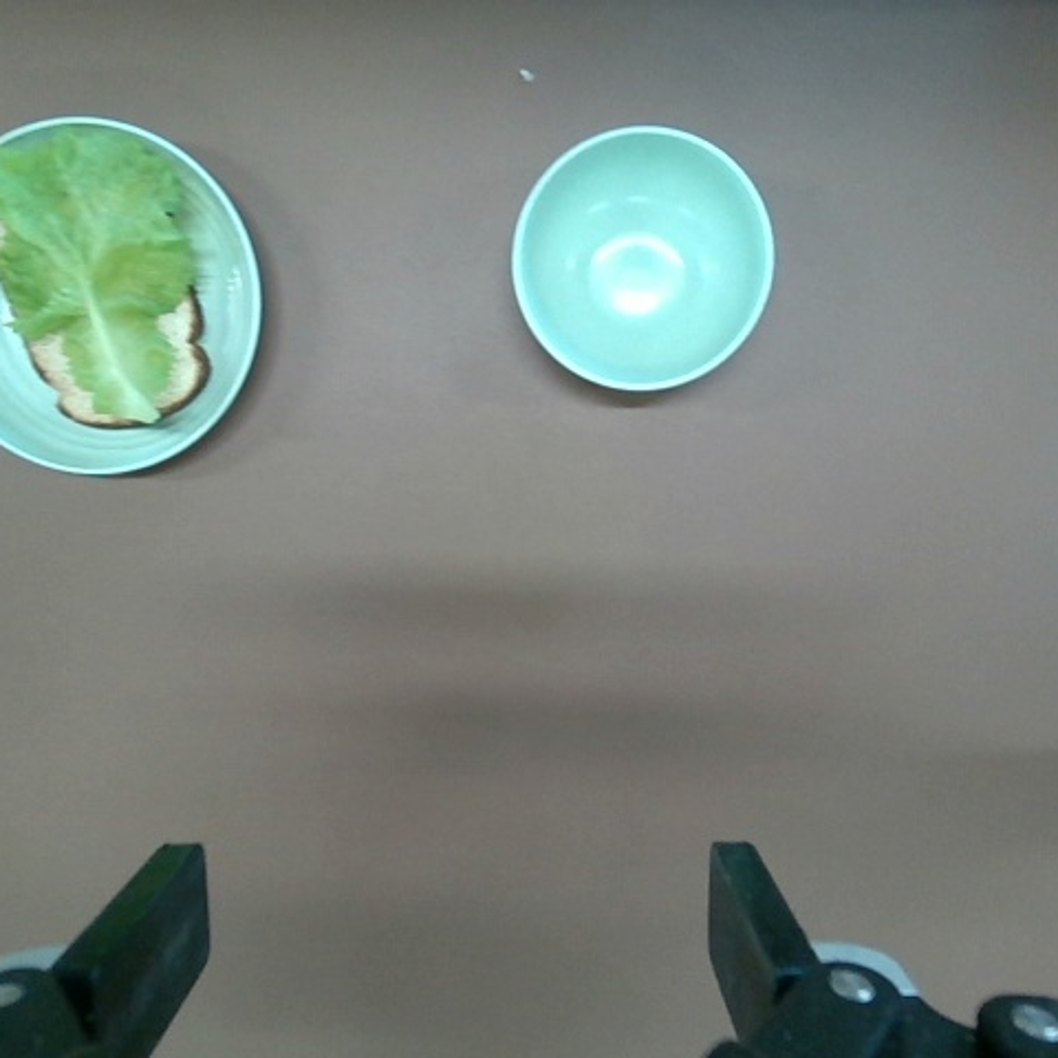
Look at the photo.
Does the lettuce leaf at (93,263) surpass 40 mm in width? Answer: Yep
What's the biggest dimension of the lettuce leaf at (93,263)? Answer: 168 mm
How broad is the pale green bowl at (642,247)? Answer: 138 mm
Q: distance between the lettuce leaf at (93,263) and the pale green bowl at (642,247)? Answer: 307 mm
